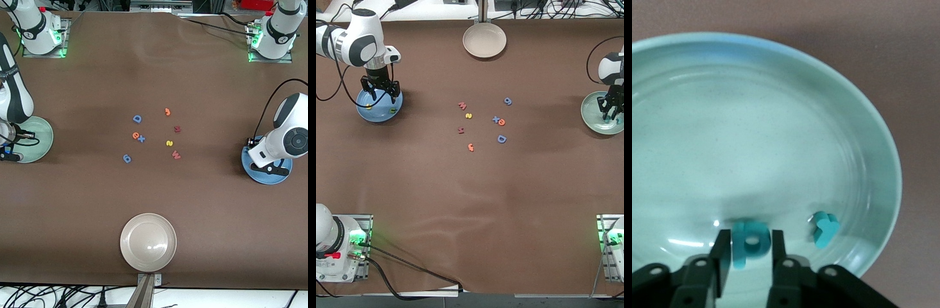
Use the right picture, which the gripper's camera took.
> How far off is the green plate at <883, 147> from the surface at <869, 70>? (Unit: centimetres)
4.3 cm.
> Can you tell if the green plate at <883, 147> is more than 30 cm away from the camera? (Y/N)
N.
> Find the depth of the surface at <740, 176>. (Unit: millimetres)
151 mm.
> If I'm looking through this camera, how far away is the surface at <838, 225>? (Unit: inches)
6.7 in.
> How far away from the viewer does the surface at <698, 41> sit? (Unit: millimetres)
99 mm.
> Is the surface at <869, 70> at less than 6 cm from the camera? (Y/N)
N.
